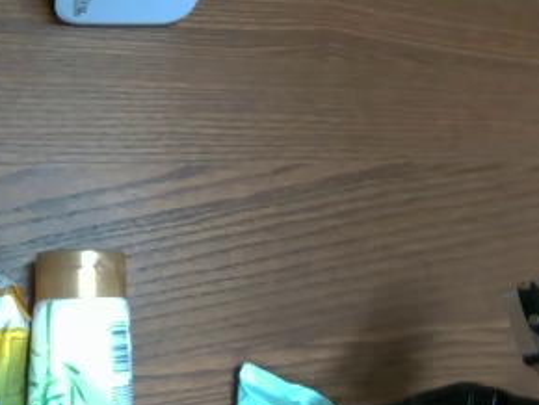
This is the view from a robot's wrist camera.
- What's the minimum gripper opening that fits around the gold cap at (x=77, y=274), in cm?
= 2.4
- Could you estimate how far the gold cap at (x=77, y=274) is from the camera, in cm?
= 30.5
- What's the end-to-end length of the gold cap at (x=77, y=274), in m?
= 0.046
